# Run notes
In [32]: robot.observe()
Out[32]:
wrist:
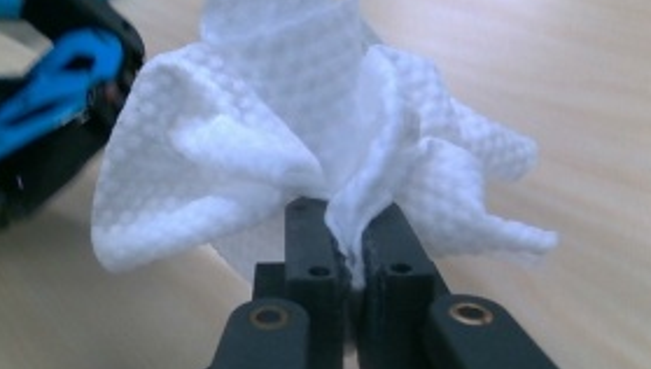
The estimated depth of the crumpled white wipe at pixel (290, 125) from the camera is 9.8 cm.
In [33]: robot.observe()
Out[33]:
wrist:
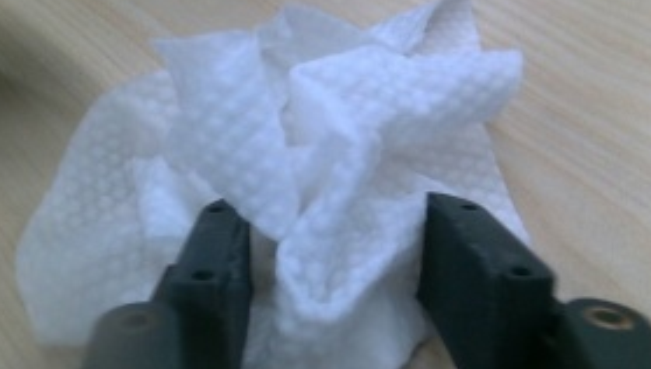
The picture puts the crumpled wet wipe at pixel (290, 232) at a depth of 7.8 cm.
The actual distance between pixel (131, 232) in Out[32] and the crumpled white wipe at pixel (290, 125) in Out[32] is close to 3.6 cm.
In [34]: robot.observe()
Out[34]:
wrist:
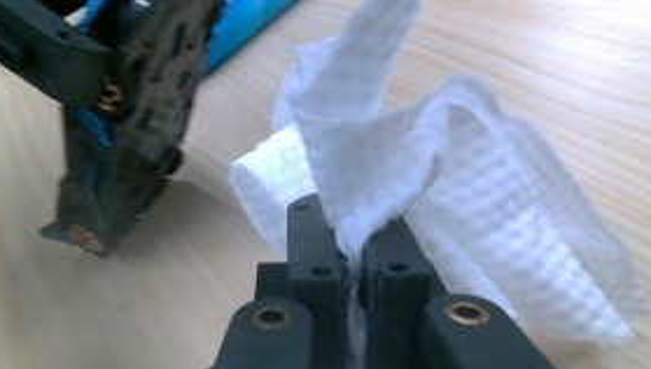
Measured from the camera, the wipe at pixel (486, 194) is 10.8 cm away.
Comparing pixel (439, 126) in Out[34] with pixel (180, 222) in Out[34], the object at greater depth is pixel (180, 222) in Out[34].
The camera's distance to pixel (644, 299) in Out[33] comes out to 11.2 cm.
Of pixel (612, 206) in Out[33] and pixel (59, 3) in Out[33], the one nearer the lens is pixel (612, 206) in Out[33].
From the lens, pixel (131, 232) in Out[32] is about 9.1 cm away.
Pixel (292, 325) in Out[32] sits 6.5 cm from the camera.
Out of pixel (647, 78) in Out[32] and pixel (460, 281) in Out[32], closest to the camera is pixel (460, 281) in Out[32].
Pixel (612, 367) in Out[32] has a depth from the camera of 15.2 cm.
